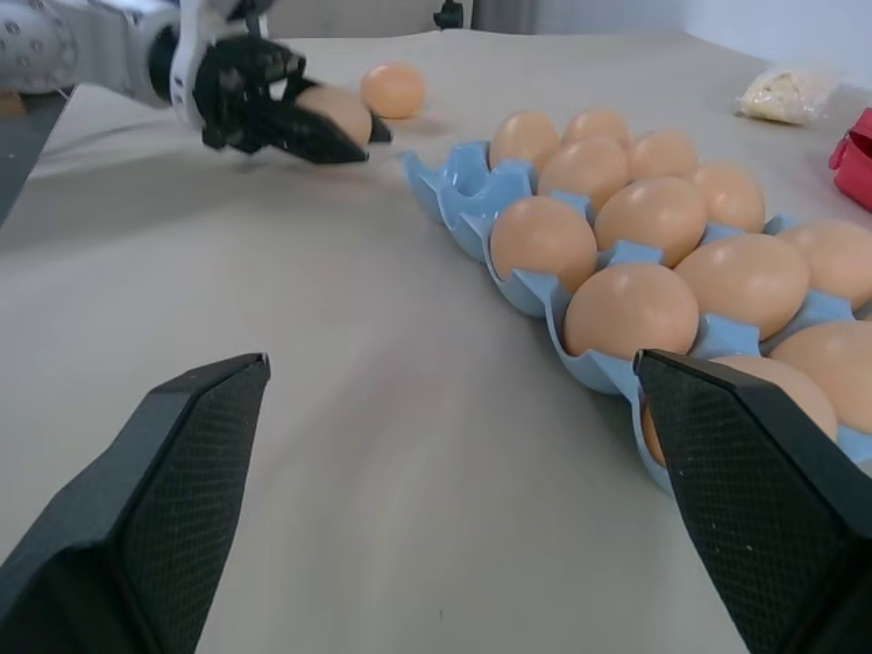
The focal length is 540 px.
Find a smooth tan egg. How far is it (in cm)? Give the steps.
Location: (540, 235)
Opposite edges: (493, 233), (596, 250)
Apparent span = sqrt((596 - 493)**2 + (250 - 233)**2) = 104 px
Real span ~ 4.1 cm
Depth = focal length * real span / apparent span = 540 * 4.1 / 104 = 21.3 cm
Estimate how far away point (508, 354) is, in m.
0.211
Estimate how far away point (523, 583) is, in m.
0.138
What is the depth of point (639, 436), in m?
0.156
